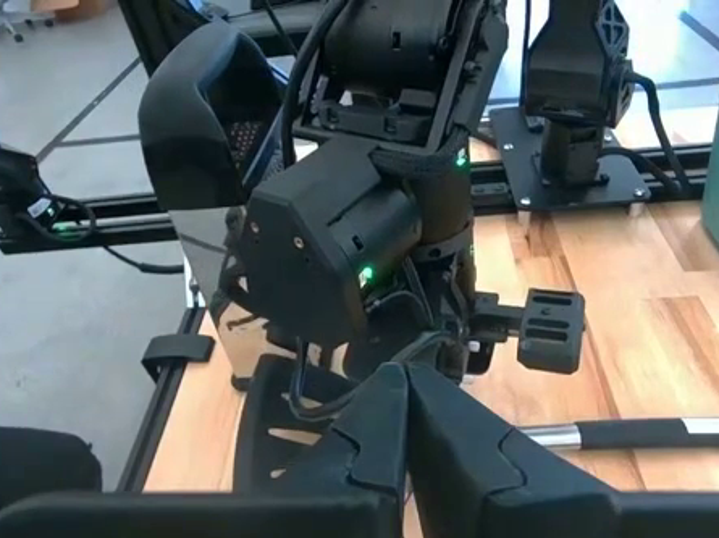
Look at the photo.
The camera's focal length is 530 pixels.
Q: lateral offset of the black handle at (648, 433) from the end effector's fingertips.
Right: 17.2 cm.
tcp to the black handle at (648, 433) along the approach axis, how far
18.2 cm.
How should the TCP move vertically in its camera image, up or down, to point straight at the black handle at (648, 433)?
Down.
